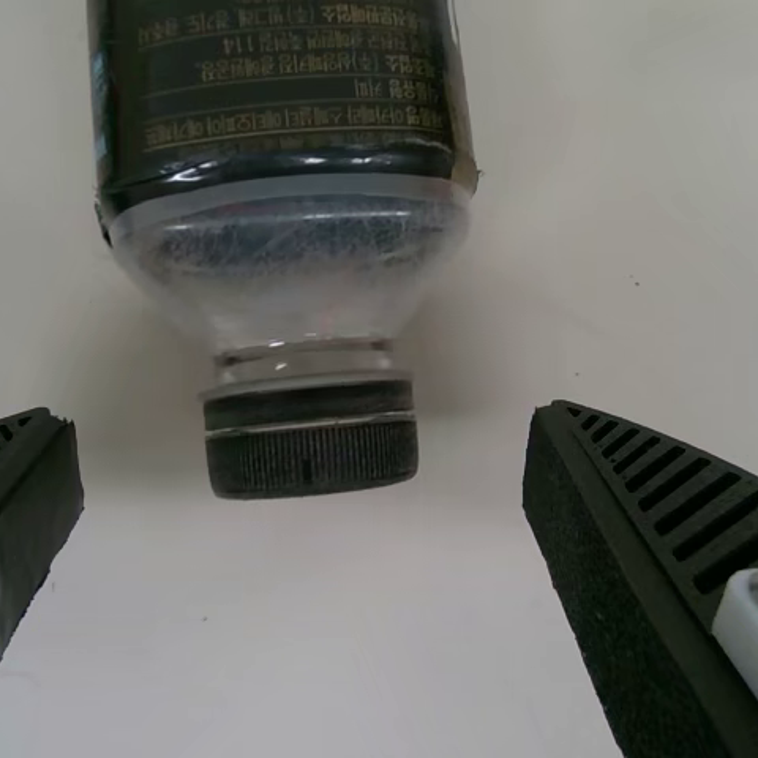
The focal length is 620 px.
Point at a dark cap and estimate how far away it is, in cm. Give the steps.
Location: (329, 438)
Opposite edges: (207, 450), (416, 431)
Size in the image = sqrt((416 - 207)^2 + (450 - 431)^2) = 210 px
Actual size ≈ 3.9 cm
Distance from the camera = focal length * actual size / size in the image = 620 * 3.9 / 210 = 11.5 cm
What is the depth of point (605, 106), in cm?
16.5
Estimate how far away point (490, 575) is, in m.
0.15
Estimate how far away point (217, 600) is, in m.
0.15
